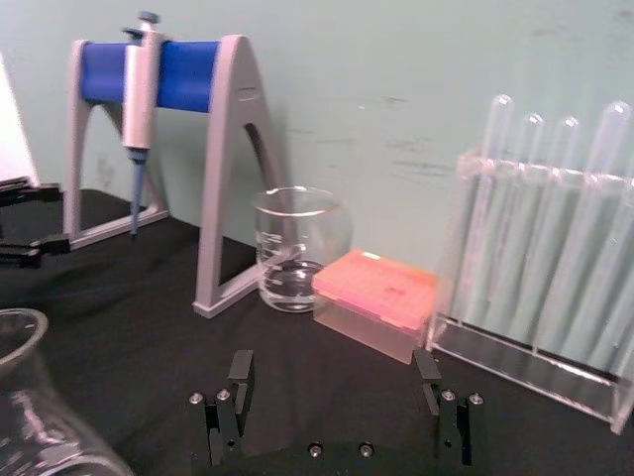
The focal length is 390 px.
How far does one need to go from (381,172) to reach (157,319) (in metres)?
0.28

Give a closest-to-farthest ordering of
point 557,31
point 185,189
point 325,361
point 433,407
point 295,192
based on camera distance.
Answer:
point 433,407, point 557,31, point 325,361, point 295,192, point 185,189

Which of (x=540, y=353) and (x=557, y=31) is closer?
(x=557, y=31)

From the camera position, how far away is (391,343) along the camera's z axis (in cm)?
35.8

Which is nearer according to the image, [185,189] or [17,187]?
[17,187]

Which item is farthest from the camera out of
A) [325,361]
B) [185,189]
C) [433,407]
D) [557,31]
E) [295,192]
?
[185,189]

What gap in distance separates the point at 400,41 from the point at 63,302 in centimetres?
44.7

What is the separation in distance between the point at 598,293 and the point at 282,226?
0.924 ft

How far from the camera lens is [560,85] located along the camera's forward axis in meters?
0.30

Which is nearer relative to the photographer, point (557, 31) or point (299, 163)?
point (557, 31)

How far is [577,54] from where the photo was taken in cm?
28.6

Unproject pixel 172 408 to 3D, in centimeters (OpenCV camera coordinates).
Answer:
(-11.2, 13.4, 30.6)

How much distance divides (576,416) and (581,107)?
240mm

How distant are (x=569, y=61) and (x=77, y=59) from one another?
54.5 centimetres

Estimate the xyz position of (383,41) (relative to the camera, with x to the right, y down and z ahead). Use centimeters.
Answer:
(6.6, -18.6, 36.7)

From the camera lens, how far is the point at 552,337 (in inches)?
14.26

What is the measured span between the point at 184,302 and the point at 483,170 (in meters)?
0.34

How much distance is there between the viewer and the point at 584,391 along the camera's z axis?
32.6 cm

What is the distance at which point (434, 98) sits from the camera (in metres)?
0.36

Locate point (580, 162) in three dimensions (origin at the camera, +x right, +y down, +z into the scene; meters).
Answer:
(0.208, -0.060, 0.302)

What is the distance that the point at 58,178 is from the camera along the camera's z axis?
90.7 cm

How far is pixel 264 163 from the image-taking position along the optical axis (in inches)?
17.26

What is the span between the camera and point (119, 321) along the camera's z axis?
40.4 cm
